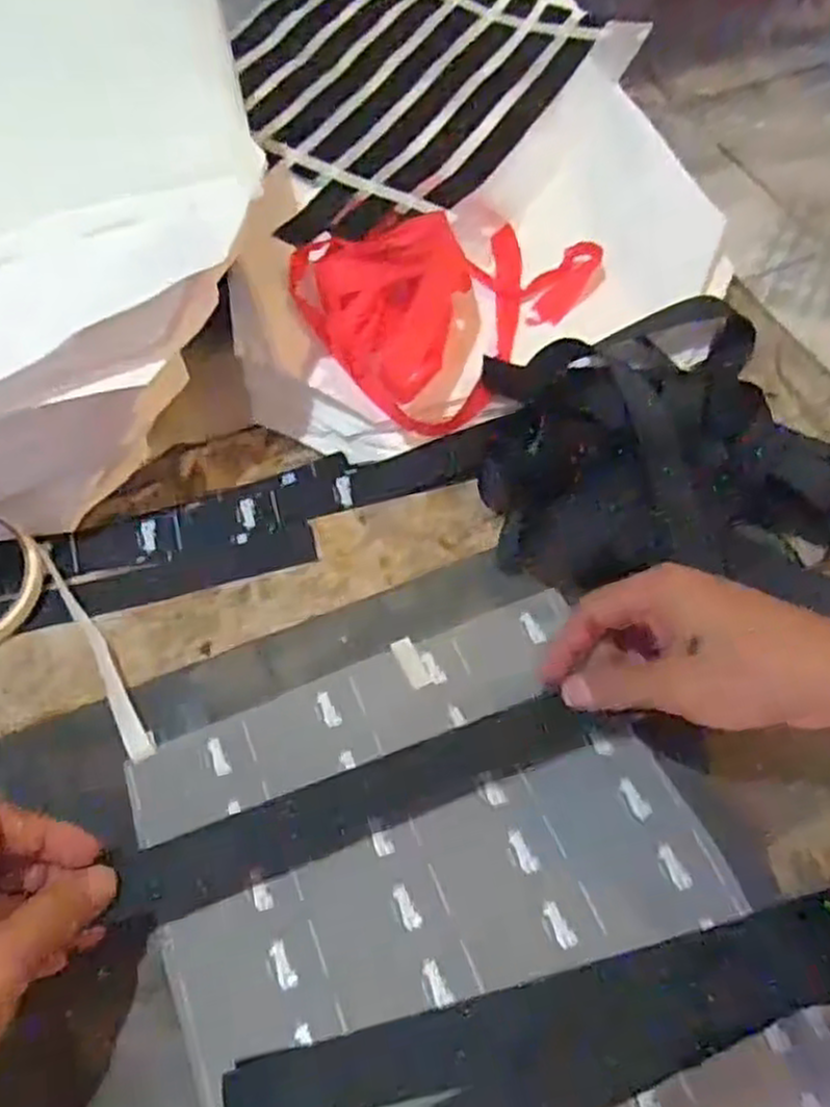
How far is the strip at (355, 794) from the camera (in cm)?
40.9
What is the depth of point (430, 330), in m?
0.505
